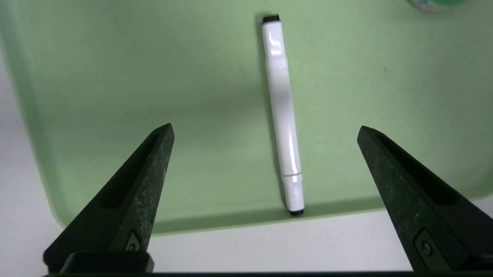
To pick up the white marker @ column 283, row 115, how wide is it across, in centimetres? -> 1.6 centimetres.
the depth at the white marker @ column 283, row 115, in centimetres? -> 18.2 centimetres.
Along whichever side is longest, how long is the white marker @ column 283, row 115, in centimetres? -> 15.1 centimetres.
